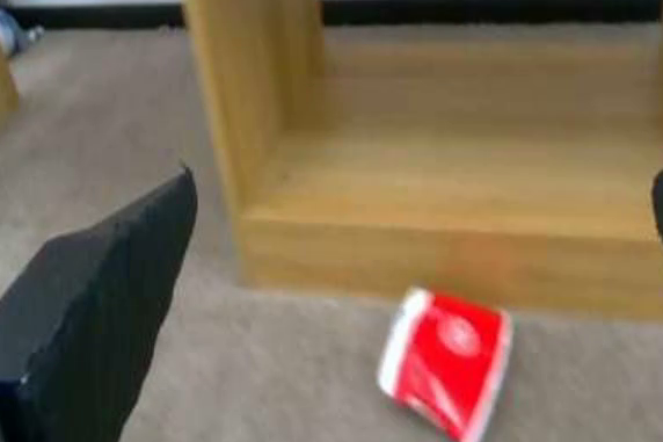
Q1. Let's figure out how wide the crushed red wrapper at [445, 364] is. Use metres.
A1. 0.127 m

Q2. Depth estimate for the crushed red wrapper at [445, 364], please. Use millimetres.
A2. 582 mm

